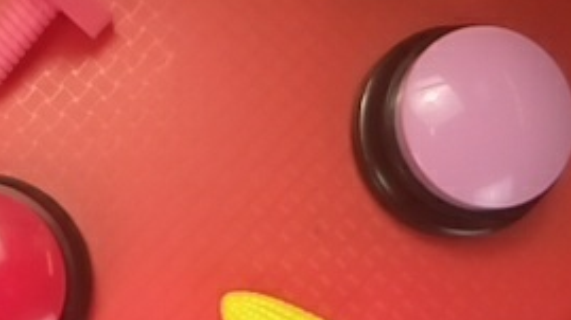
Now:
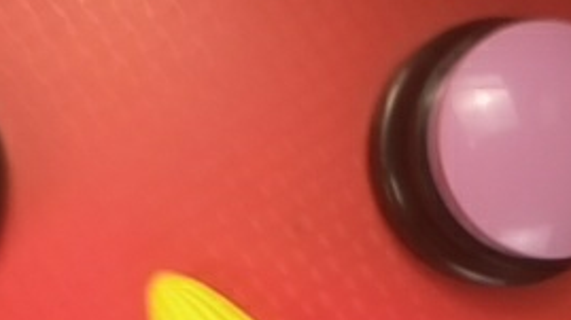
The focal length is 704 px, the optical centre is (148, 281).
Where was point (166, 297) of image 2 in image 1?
[234, 310]
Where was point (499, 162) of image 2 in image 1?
[457, 142]
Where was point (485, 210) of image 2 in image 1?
[456, 181]
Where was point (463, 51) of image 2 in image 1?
[408, 66]
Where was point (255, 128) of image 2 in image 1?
[264, 163]
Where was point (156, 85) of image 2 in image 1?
[180, 151]
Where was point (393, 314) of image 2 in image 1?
[408, 277]
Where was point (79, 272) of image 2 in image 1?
[160, 308]
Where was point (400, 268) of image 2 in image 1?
[404, 240]
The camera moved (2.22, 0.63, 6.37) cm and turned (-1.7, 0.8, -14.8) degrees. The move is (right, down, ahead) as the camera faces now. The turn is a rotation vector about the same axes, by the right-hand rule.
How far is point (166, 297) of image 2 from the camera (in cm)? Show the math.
Same point in image 1: (234, 310)
Lens distortion: small
Without the rotation = (234, 310) rotated by (1.7, -0.8, 14.8) degrees = (217, 309)
Parallax in x = 217 − 166 = 51 px
Pixels from centre = 217 − 148 = 69 px
Depth = (focal length × move right − pixels from centre × move ahead) ÷ parallax = (704 × 2.22 − 69 × 6.37) ÷ 51 = (1562.88 − 439.53) ÷ 51 = 1123.35 ÷ 51 = 22.0 cm
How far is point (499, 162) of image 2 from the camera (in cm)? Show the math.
Same point in image 1: (457, 142)
Lens distortion: too large to triangulate
Depth by eye ≈ 21.4 cm
